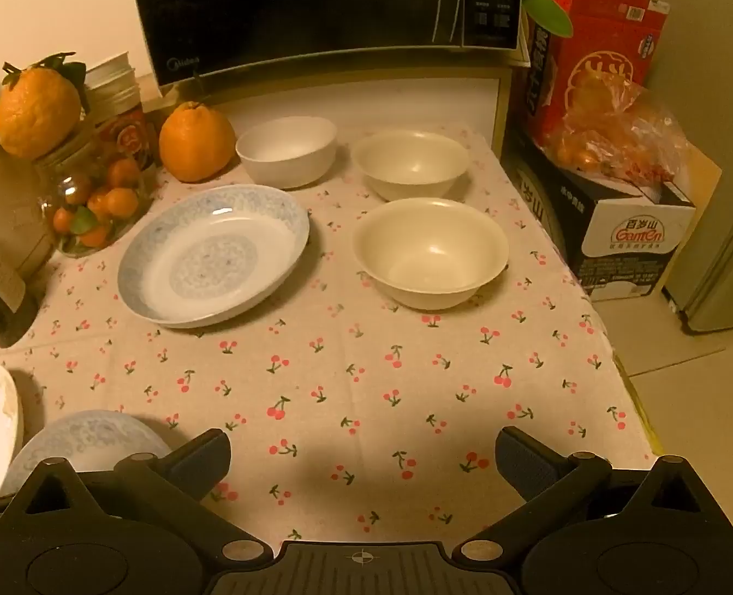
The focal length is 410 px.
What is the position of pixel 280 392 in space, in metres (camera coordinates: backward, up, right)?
(-0.254, -0.061, -0.056)

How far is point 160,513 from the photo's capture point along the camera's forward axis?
6.0cm

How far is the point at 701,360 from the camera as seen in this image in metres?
0.589

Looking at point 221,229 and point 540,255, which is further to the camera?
point 221,229

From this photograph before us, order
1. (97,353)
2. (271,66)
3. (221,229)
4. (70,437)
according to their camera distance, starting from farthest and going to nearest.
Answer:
(271,66) → (221,229) → (97,353) → (70,437)

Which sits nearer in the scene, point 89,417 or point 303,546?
point 303,546

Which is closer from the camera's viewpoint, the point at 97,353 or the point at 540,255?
the point at 97,353

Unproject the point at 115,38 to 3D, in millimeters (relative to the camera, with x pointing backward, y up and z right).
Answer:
(-381, 354, -328)

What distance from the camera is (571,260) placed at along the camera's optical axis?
0.613m

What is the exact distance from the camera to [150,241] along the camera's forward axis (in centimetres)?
34.4

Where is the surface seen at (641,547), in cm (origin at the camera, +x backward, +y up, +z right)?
(-4.5, -3.9, 4.5)

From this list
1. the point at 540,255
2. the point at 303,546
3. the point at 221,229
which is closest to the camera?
the point at 303,546

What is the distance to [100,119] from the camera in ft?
1.199

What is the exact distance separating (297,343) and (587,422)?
20.4 centimetres

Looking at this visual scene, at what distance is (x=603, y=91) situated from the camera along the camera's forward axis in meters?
0.520

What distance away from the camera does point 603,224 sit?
545 millimetres

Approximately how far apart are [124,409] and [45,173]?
0.274 meters

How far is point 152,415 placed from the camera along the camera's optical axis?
0.243 metres

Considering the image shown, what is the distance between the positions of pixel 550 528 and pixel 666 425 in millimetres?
672

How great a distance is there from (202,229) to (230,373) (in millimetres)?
168

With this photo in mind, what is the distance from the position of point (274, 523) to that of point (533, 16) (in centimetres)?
63.7

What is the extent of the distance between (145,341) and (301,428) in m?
0.151

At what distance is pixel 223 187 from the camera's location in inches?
14.68
